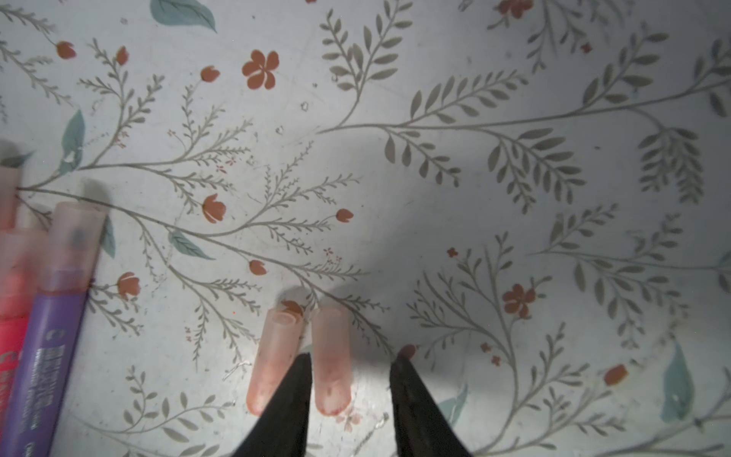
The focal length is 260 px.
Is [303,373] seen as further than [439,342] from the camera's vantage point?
No

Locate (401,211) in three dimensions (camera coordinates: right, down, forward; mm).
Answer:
(21, -5, 108)

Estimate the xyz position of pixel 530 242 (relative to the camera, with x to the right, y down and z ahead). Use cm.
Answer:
(7.4, 0.8, 10.5)

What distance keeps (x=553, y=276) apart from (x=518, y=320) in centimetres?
2.2

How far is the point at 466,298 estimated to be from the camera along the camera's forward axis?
0.108m

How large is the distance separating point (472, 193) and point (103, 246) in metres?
0.167

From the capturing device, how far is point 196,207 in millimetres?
115

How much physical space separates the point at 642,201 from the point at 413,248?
0.092m

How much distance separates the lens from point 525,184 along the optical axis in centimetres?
10.5

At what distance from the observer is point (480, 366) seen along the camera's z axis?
10.8 centimetres

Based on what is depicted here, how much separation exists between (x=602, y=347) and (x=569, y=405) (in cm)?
2.6

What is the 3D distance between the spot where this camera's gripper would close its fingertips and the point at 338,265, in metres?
0.038

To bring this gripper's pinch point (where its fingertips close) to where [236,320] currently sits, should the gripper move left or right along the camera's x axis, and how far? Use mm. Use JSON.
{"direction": "left", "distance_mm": 51}

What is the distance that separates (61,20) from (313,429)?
208 mm

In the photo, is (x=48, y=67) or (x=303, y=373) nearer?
(x=303, y=373)

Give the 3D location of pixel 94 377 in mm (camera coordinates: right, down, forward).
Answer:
(-121, 68, 120)

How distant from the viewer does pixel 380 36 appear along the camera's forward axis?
0.351ft

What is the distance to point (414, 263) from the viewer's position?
0.109m

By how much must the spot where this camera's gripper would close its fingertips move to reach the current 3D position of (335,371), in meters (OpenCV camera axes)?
(-0.006, 0.009, 0.015)

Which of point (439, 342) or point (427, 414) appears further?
point (439, 342)

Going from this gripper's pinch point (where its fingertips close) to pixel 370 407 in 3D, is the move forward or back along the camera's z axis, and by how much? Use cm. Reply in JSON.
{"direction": "forward", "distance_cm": 1.7}

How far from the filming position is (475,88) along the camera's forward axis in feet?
0.344

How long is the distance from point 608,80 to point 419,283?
107mm

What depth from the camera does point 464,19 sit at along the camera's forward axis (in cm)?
10.4

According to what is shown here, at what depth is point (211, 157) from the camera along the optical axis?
11.4 centimetres
